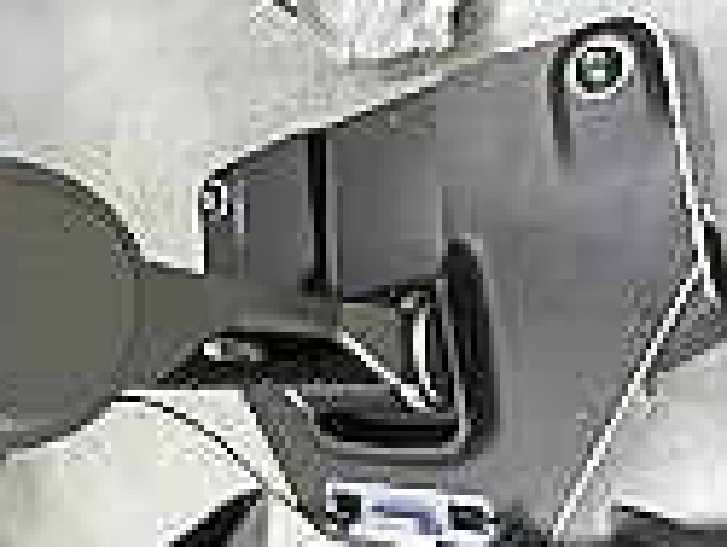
**Question:** Find the real distance, not the image one, between pixel [567, 78] and pixel [200, 66]. Report lengths in cm.
**Answer:** In the real scene, pixel [567, 78] and pixel [200, 66] are separated by 90.0 cm, point to point.

**Question:** Measure how far pixel [514, 177] and pixel [601, 61] are from each other. Report lengths in cm.
**Answer:** The Euclidean distance from pixel [514, 177] to pixel [601, 61] measures 12.6 cm.

**Question:** How far are pixel [561, 183] and pixel [712, 491] from each other, in cm?
**Answer:** Pixel [712, 491] lies at a distance from pixel [561, 183] of about 51.2 cm.

**Question:** Work out how far pixel [567, 78] is from the camera's viewpoint. Report lengths in cm.
**Answer:** Along the camera's viewing axis, pixel [567, 78] is 49.5 cm out.

